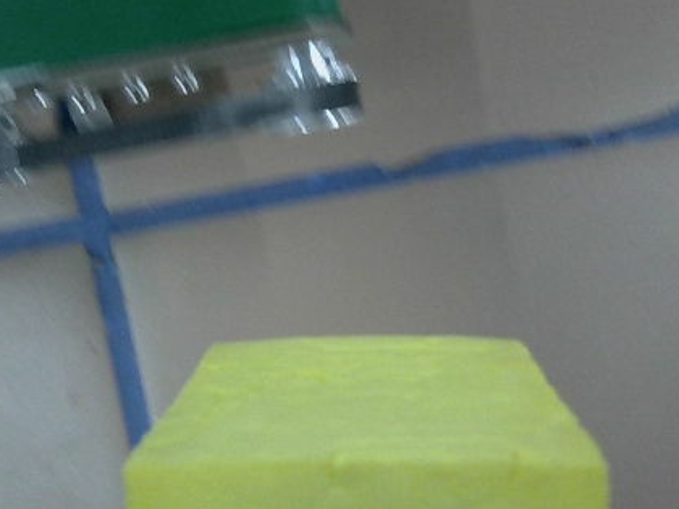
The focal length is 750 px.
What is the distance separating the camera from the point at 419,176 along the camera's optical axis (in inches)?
10.85

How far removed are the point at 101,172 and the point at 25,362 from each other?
8.0cm

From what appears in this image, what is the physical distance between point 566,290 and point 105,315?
0.17 meters

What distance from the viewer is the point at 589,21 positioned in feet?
0.88

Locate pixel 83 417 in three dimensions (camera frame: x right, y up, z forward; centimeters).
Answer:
(-9.9, -6.3, 28.7)

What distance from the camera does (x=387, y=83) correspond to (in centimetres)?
26.9

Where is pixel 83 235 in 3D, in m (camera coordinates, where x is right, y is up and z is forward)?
(-0.095, 0.007, 0.274)

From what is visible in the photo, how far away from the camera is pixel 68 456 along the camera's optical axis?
290 mm

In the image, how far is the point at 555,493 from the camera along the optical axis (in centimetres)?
10.0

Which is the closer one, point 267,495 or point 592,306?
point 267,495

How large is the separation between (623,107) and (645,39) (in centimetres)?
2.5

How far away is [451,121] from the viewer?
272mm

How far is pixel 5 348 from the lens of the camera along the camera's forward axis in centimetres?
28.1

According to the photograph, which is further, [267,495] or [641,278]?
[641,278]

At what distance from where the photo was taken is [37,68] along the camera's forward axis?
19.9cm

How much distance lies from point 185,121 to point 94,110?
0.03m

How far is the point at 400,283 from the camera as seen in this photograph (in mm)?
282

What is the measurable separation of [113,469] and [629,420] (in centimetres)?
20.0

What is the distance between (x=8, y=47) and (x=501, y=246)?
18.0 cm

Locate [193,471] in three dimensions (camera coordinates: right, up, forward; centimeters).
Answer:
(-2.0, -2.9, 10.1)
